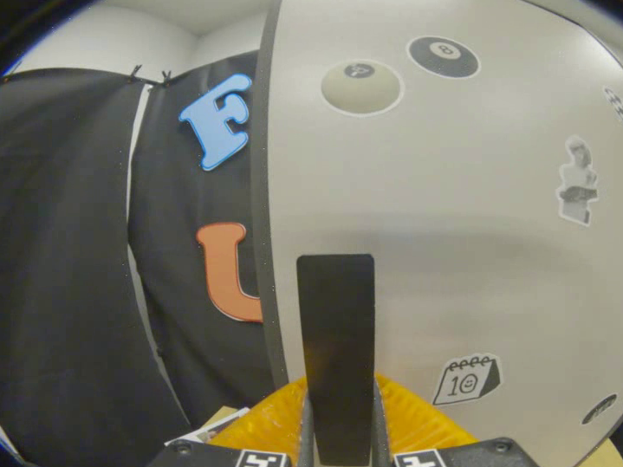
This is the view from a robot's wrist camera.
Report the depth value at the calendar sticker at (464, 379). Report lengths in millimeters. 132mm
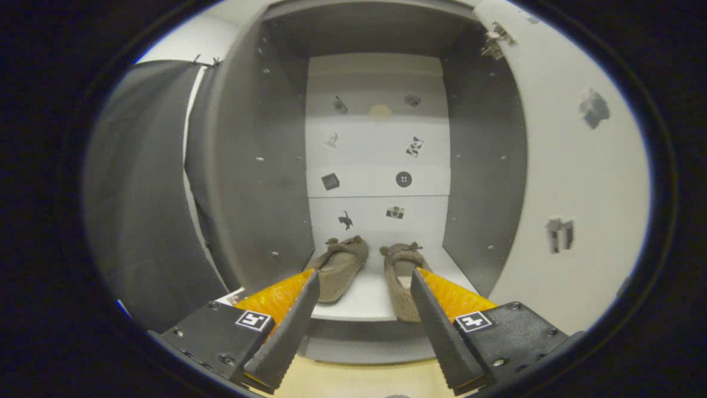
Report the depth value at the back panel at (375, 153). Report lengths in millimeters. 454mm
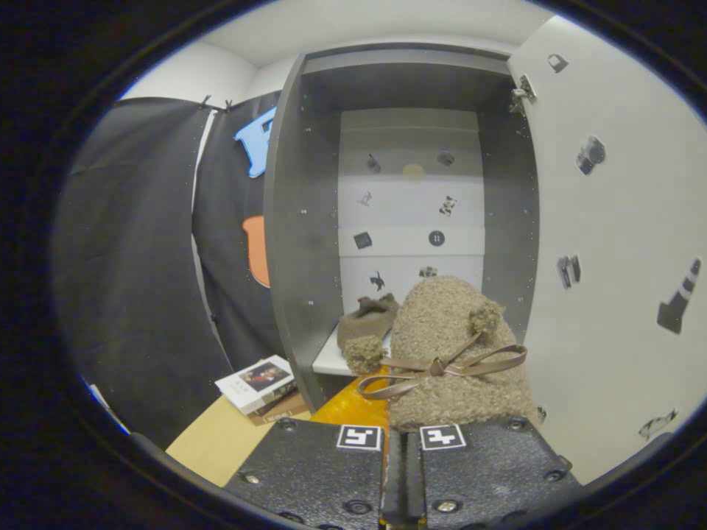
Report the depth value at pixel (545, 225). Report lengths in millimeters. 234mm
